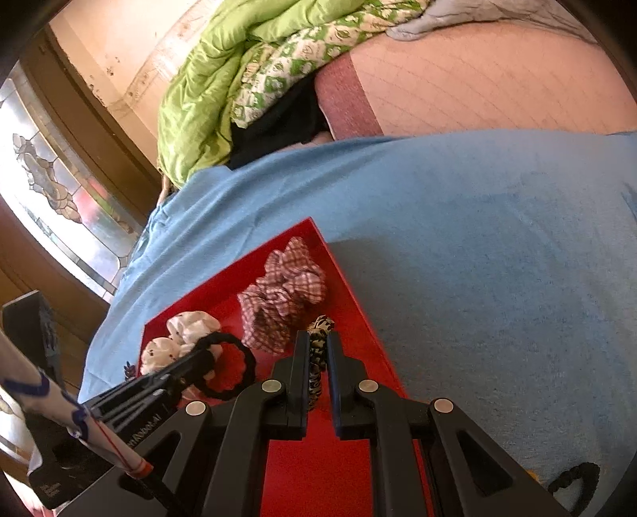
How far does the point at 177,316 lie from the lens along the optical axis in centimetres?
22.0

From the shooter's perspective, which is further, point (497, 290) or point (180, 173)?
point (180, 173)

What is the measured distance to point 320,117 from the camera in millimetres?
421

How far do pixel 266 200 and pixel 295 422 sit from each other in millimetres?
336

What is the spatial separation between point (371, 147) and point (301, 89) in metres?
0.19

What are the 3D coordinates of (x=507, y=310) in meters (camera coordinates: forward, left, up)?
(0.122, -0.127, -0.024)

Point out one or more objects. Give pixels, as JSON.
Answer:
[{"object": "leopard-print bracelet", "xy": [317, 358]}]

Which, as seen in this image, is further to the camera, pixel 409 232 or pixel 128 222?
pixel 128 222

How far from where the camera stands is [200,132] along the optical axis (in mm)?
428

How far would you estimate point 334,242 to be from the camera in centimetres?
23.7

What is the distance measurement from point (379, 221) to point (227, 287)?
16.6 centimetres

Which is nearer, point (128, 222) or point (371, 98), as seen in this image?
point (371, 98)

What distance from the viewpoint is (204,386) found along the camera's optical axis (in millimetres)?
168

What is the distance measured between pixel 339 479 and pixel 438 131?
444 mm

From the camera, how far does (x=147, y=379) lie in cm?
14.0

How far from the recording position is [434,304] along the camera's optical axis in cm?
15.3

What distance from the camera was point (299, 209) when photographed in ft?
0.99

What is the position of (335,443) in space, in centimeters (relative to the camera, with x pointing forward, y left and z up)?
(12.3, -1.3, -10.3)
